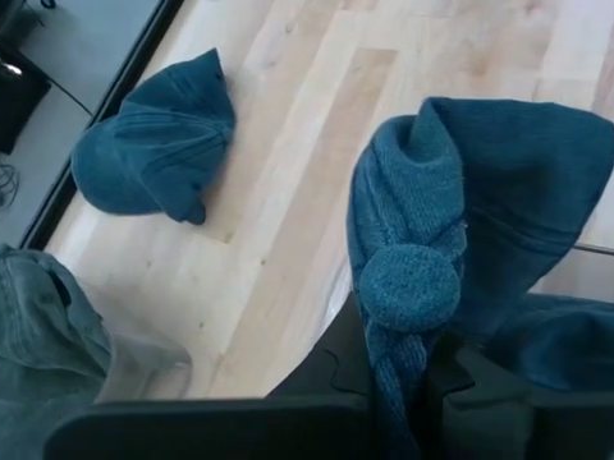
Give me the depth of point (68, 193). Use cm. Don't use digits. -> Fifty-four centimetres.
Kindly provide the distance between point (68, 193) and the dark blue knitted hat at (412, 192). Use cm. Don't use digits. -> Fifty-six centimetres.
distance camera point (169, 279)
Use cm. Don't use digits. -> Forty-four centimetres.
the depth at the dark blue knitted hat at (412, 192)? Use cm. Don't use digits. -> Eight centimetres.
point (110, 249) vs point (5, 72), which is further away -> Point (5, 72).
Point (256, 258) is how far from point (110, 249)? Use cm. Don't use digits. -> Nineteen centimetres.
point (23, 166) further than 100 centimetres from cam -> Yes.
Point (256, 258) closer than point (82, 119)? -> Yes.
